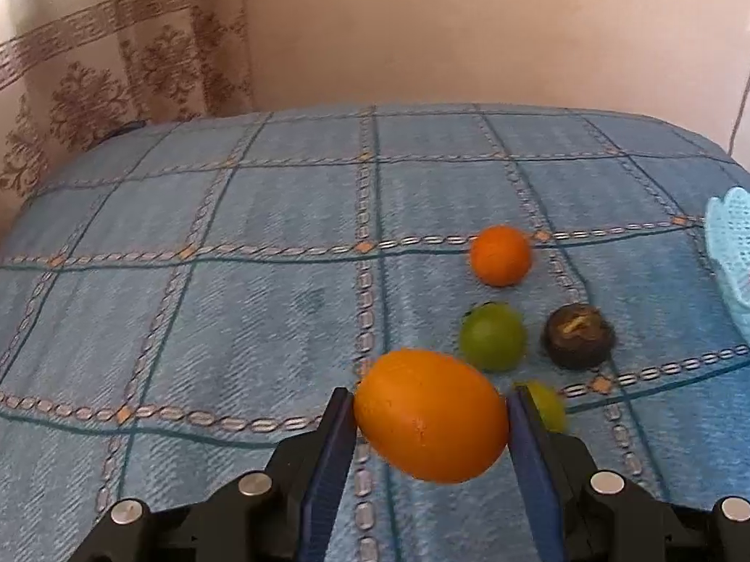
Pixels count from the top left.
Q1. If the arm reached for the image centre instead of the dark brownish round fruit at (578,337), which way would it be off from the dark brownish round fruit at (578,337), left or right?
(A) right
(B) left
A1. B

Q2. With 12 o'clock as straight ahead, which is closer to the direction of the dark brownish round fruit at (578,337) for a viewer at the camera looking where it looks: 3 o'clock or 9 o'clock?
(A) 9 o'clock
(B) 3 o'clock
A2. B

